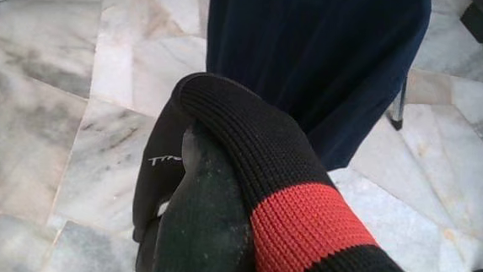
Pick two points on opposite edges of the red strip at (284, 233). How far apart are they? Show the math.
Physical span ~ 1.7 cm
Opposite edges: (262, 202), (308, 268)
Span in pixels = sqrt((308 - 262)**2 + (268 - 202)**2) = 80 px
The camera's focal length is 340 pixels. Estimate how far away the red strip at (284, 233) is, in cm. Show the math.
Depth = focal length * physical span / span in pixels = 340 * 1.7 / 80 = 7.2 cm
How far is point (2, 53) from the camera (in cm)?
97.3
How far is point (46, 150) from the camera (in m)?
0.867
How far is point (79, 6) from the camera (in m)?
1.077
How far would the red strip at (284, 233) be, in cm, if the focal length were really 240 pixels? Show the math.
Depth = focal length * physical span / span in pixels = 240 * 1.7 / 80 = 5.1 cm
